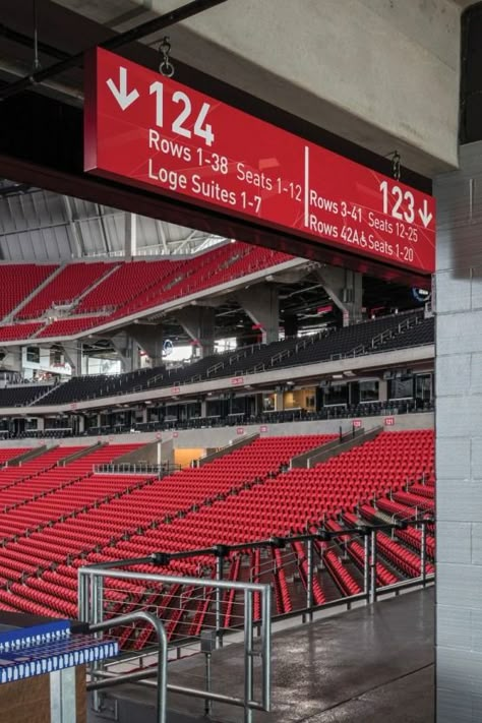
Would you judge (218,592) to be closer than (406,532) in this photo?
Yes

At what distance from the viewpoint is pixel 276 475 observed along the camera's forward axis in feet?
76.8

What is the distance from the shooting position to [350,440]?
25266 millimetres

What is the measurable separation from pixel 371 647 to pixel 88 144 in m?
4.68

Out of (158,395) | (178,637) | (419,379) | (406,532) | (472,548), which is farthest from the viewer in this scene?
(158,395)

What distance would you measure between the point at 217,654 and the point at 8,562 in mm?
14902

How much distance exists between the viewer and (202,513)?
20750 mm

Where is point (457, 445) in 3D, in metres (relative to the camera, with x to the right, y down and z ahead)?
(1.31, 0.51, 4.89)

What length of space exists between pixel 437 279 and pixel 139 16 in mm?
2583

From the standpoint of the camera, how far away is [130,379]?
142ft

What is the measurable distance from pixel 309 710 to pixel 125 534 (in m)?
15.6

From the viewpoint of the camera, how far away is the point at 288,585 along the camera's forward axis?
1187 cm

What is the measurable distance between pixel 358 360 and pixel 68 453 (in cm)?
1864

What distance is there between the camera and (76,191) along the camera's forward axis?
4309mm

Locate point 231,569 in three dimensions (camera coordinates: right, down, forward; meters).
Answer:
(-0.15, 3.32, 12.86)

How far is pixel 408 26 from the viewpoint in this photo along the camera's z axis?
4.69m

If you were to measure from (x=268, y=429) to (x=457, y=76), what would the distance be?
26.4m

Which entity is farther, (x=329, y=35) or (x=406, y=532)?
(x=406, y=532)

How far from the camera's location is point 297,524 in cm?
1627

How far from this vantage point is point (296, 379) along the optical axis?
104ft

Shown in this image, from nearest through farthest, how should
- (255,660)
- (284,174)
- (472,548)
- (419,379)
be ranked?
1. (284,174)
2. (472,548)
3. (255,660)
4. (419,379)

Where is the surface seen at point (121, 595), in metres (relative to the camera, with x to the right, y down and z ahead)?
(-1.89, 3.69, 12.76)

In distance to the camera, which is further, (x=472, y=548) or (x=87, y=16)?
(x=472, y=548)
